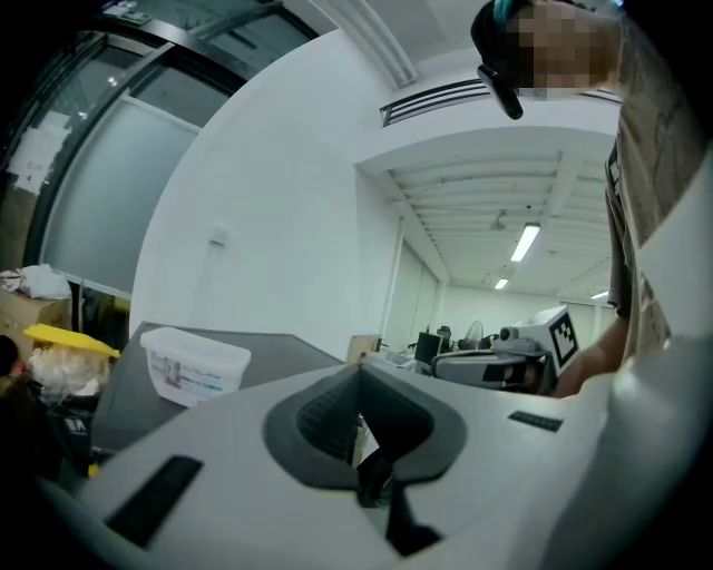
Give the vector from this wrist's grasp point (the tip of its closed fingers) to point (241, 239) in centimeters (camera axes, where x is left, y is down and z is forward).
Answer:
(65.9, -30.2, 72.4)

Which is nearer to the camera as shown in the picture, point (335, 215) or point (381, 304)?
point (335, 215)

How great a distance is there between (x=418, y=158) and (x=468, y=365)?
5.381 feet

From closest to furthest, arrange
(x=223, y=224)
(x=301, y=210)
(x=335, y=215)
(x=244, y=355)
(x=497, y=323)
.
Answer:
(x=244, y=355) < (x=223, y=224) < (x=301, y=210) < (x=335, y=215) < (x=497, y=323)

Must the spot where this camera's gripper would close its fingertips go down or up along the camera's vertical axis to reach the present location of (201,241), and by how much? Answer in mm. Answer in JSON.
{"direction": "up", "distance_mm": 273}

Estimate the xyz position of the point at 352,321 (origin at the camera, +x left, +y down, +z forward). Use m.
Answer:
(0.032, 0.383, 1.670)

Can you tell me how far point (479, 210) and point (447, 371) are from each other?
2605 millimetres

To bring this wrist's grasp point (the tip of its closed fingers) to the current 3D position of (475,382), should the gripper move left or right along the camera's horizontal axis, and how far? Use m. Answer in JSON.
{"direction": "right", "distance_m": 0.111}

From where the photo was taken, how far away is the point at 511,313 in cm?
372.2

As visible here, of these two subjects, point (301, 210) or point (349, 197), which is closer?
point (301, 210)

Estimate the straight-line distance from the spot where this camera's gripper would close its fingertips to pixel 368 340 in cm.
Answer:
186.5

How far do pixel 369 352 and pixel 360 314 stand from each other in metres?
0.517

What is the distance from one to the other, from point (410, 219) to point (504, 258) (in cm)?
239.1

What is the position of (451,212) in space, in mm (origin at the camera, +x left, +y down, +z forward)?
(-1390, -1037, 2136)

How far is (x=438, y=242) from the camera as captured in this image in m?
3.192

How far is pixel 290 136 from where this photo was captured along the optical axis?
91.7cm

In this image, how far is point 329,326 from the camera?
4.684 ft

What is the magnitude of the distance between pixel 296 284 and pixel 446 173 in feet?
6.226

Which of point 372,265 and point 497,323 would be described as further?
point 497,323

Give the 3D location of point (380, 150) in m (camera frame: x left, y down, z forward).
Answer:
(-0.221, -1.189, 1.266)

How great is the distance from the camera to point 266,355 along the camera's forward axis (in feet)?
1.427

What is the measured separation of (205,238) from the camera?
689 millimetres

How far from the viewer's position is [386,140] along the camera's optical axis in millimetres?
1255

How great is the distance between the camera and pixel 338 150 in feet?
4.143

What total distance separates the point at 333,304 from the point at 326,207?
2.667ft

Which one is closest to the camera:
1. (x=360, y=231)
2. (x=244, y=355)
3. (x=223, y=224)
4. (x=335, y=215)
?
(x=244, y=355)

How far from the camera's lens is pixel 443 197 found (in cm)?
191.3
